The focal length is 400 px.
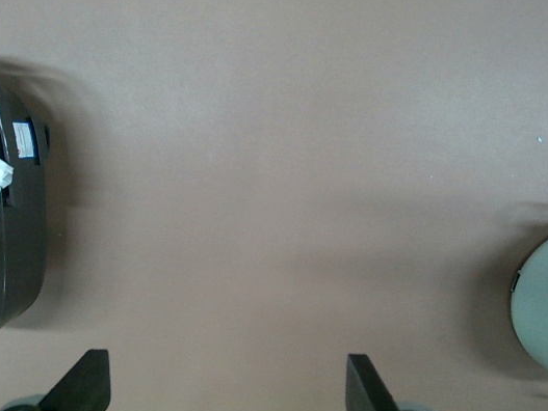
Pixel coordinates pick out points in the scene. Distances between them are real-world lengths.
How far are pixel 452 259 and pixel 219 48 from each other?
46.8 centimetres

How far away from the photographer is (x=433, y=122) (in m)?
0.595

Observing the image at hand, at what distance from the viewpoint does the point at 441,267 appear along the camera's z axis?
0.627 meters

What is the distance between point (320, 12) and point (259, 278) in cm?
39.4

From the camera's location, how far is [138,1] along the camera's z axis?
0.562m

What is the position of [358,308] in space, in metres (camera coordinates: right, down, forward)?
(0.132, 0.163, 0.634)

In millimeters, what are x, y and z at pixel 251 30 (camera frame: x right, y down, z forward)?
(-33, -245, 572)

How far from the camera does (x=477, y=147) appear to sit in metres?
0.601

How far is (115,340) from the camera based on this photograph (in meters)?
0.636

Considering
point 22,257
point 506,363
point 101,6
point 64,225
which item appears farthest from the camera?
point 506,363

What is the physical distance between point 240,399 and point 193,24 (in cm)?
58.7

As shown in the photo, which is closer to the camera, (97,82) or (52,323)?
(97,82)

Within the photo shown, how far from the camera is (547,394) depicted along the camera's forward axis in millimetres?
660

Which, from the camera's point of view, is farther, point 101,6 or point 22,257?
point 101,6

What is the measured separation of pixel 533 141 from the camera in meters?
0.602

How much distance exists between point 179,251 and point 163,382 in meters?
0.229

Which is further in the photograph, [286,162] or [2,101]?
[286,162]

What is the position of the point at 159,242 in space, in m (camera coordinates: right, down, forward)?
(-0.177, 0.057, 0.613)

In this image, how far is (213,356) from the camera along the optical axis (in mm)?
643

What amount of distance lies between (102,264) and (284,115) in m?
0.362

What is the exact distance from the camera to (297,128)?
0.593 metres

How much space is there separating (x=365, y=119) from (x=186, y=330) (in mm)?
426

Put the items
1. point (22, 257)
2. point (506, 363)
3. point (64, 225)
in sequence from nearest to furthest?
point (22, 257), point (64, 225), point (506, 363)
